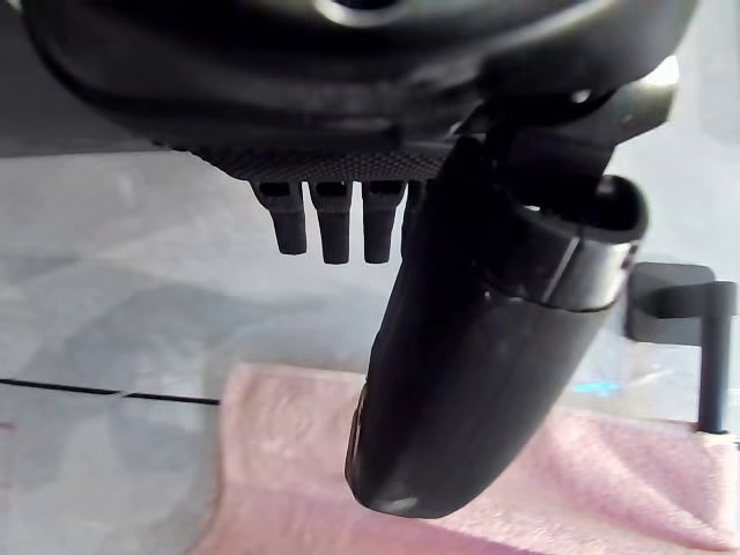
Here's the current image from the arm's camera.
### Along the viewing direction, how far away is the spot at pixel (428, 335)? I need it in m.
0.065m

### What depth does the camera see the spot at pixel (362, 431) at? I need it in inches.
3.4in

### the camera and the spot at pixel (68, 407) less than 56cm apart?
yes

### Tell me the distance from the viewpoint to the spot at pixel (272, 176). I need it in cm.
7.9cm

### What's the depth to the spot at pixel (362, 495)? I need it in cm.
9.2cm

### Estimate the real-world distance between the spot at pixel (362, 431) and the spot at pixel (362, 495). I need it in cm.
1.9cm

